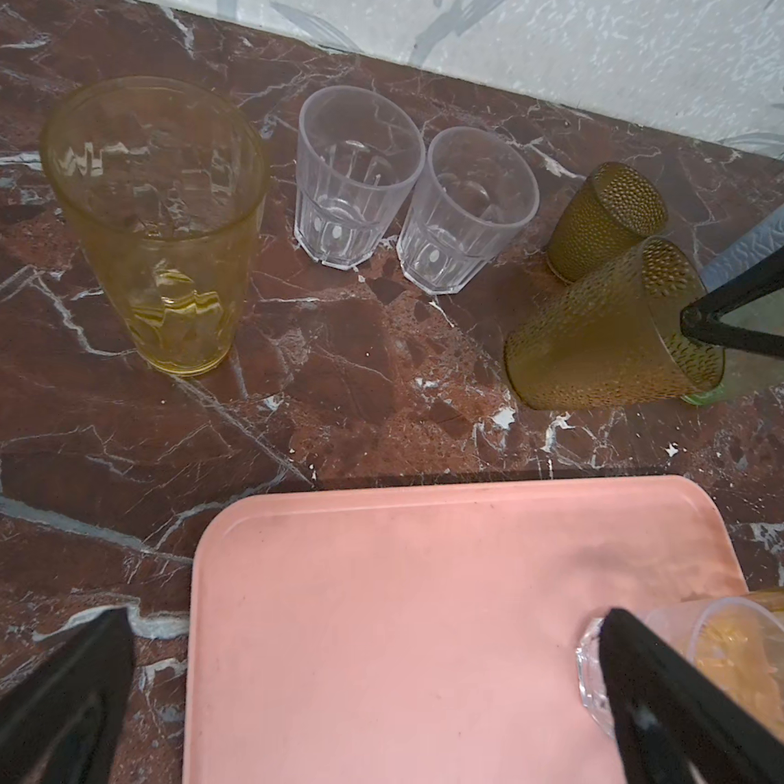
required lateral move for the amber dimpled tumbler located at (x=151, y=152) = left
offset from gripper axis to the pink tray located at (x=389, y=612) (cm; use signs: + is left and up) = -1.3, -15.0
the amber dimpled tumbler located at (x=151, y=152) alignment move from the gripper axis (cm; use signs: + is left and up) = 9.7, 7.8
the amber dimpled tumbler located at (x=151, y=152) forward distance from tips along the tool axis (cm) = 17.0
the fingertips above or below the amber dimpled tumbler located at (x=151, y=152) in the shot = below
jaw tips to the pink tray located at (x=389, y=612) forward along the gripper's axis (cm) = 12.2
